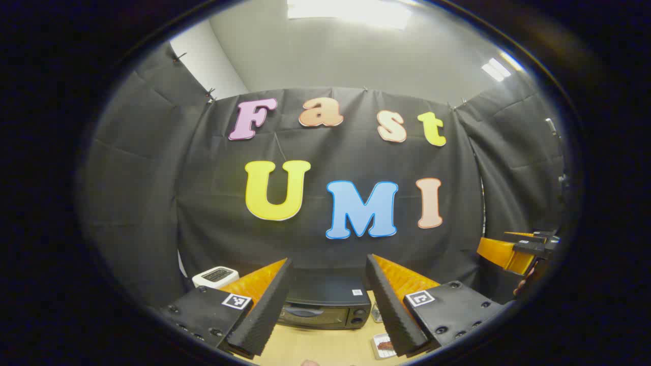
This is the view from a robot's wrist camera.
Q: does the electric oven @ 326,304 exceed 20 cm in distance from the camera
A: yep
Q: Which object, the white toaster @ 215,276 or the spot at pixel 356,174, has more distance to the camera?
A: spot at pixel 356,174
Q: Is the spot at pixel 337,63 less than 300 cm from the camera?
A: yep
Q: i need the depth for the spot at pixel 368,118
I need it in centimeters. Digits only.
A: 85.2
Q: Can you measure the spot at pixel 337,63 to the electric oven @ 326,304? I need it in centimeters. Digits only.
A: 241.5
